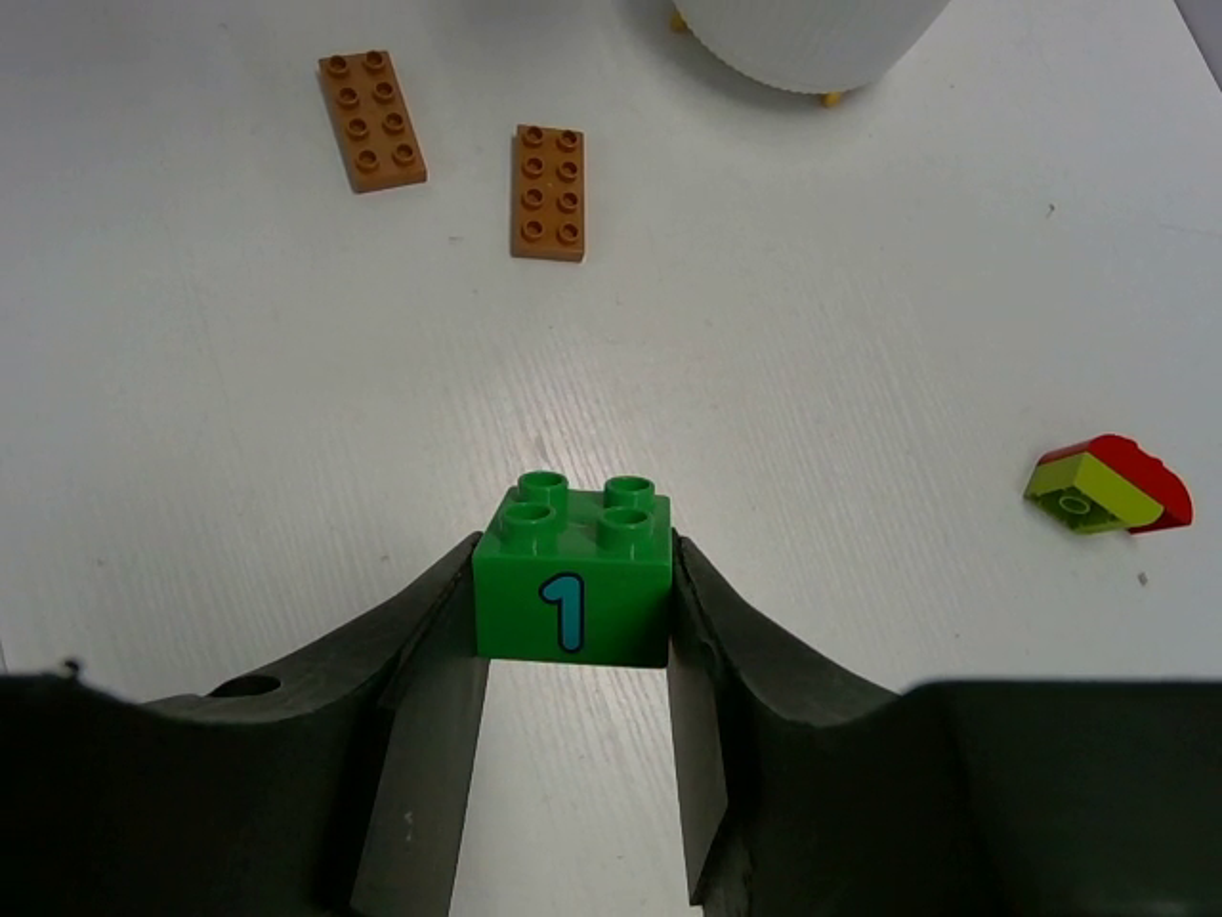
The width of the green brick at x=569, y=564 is thirty-two millimetres.
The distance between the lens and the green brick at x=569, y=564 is one hundred nineteen millimetres.
